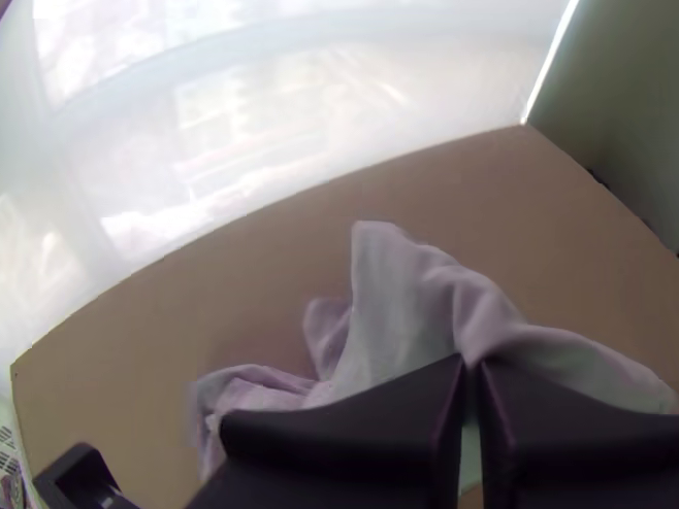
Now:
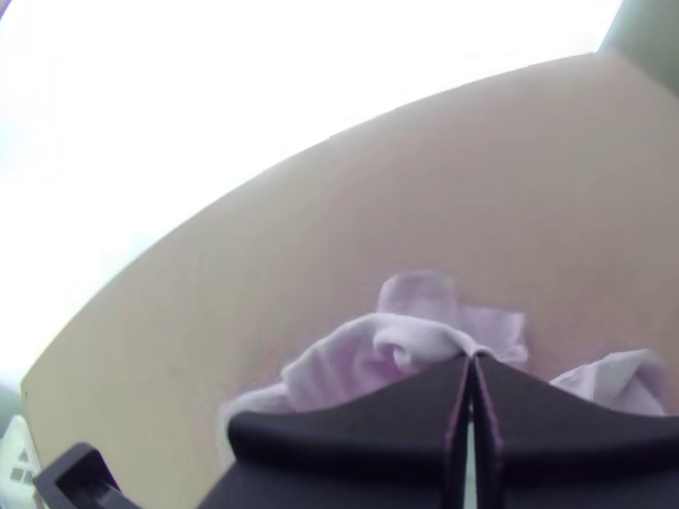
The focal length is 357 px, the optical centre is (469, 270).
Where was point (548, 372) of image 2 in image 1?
hidden
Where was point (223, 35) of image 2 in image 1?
[206, 107]
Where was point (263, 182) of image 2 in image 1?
[231, 231]
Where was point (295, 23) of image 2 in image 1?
[261, 103]
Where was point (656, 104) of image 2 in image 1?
[552, 172]
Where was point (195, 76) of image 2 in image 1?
[182, 138]
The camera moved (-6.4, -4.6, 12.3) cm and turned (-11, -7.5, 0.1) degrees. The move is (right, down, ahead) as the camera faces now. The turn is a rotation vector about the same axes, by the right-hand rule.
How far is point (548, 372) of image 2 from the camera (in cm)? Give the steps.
Match in image 1: hidden, so can't triangulate
Estimated depth ~ 28.9 cm
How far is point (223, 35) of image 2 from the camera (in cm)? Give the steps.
Match in image 1: (206, 107)
Lens distortion: too large to triangulate
Estimated depth ~ 32.3 cm
